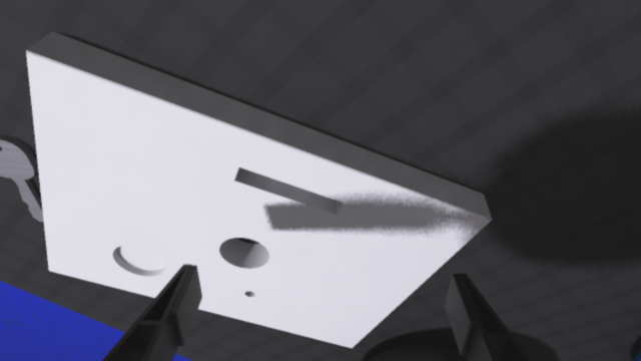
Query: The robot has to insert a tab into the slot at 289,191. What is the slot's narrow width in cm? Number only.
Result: 0.8
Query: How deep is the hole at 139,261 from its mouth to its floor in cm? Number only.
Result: 0.4
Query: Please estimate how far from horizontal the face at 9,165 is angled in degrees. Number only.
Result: 0
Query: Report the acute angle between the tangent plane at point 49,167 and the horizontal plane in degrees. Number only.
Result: 0
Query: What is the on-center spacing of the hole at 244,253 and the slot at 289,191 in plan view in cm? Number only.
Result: 4.9
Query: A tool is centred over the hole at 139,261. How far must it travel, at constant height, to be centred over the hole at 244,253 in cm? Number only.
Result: 5.5
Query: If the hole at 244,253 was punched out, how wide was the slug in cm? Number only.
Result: 2.4
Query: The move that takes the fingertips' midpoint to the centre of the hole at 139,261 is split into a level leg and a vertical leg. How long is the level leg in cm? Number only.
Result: 10.3
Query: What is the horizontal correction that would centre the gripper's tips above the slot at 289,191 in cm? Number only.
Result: 1.9
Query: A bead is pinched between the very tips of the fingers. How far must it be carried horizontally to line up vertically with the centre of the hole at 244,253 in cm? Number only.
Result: 5.1
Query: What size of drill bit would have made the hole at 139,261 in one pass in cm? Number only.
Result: 2.6
